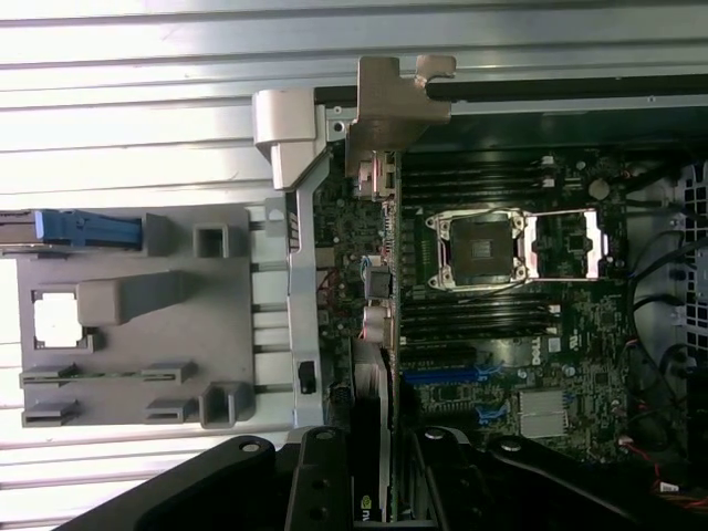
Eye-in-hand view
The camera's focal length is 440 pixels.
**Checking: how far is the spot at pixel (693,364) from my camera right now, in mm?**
414 mm

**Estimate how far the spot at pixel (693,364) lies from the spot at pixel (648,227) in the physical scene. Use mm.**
138 mm

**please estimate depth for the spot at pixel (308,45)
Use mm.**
412 mm

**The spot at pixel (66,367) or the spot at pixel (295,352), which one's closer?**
the spot at pixel (295,352)

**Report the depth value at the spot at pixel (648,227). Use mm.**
424 mm

